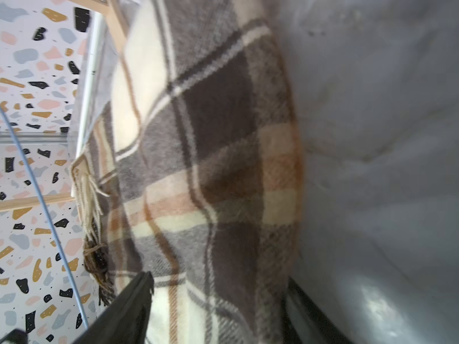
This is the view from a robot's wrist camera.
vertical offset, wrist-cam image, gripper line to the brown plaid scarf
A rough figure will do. 4 centimeters up
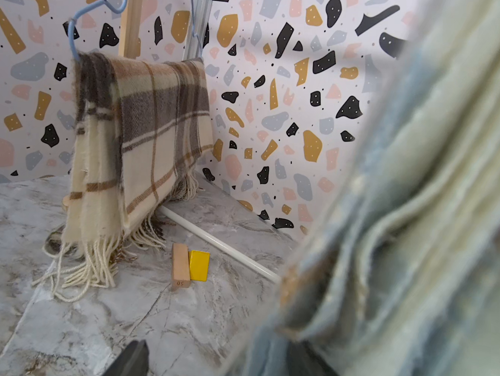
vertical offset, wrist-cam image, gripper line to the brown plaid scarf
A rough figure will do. 3 centimeters up
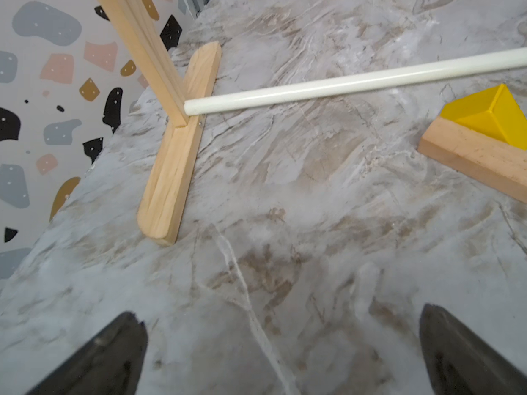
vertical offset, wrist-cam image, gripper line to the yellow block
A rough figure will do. 3 centimeters up
